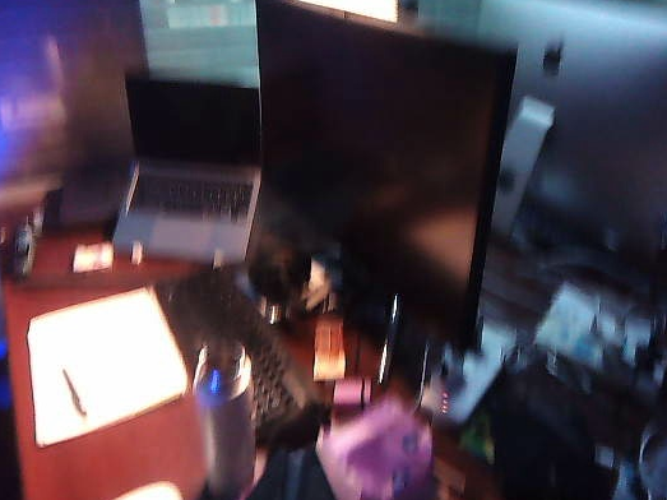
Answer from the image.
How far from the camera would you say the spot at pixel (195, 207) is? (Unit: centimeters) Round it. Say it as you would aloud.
One hundred thirty-three centimetres.
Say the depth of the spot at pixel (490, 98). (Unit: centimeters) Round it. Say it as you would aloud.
Sixty-four centimetres.
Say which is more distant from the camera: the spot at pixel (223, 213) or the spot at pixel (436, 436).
The spot at pixel (223, 213).
